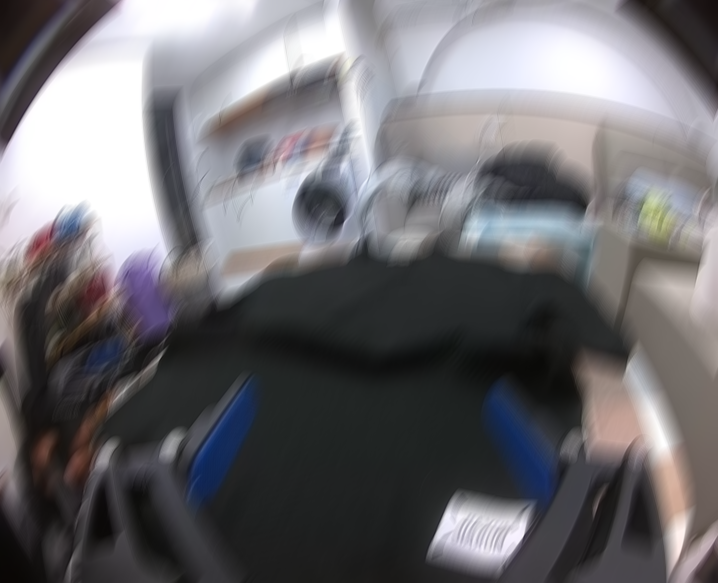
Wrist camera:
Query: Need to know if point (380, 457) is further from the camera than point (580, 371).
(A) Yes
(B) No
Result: (B) No
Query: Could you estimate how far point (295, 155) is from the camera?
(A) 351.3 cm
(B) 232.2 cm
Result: (B) 232.2 cm
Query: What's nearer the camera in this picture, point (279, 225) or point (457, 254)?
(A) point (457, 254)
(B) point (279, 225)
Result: (A) point (457, 254)
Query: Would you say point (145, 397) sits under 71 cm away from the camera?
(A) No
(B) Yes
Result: (B) Yes
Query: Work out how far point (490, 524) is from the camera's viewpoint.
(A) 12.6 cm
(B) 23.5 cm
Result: (A) 12.6 cm
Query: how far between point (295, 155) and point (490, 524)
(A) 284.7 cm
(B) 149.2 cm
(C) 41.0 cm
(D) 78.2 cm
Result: (A) 284.7 cm
